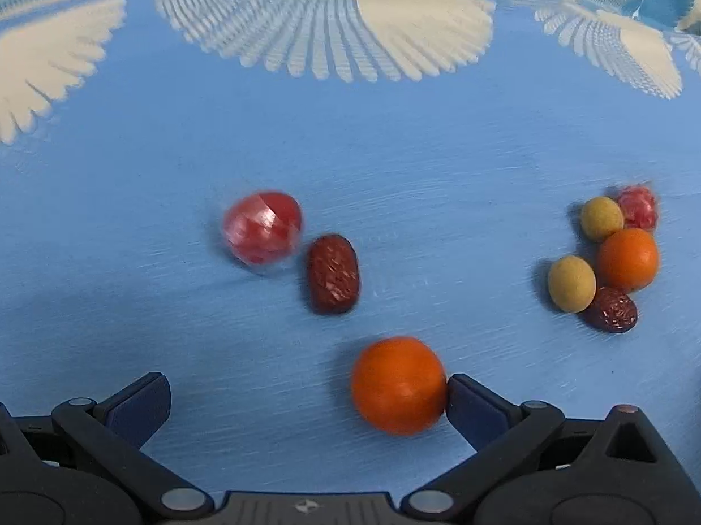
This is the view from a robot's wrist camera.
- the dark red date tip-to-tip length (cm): 3.3
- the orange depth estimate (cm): 13.9
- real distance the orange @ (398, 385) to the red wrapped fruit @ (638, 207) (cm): 18.4
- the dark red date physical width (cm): 2.1
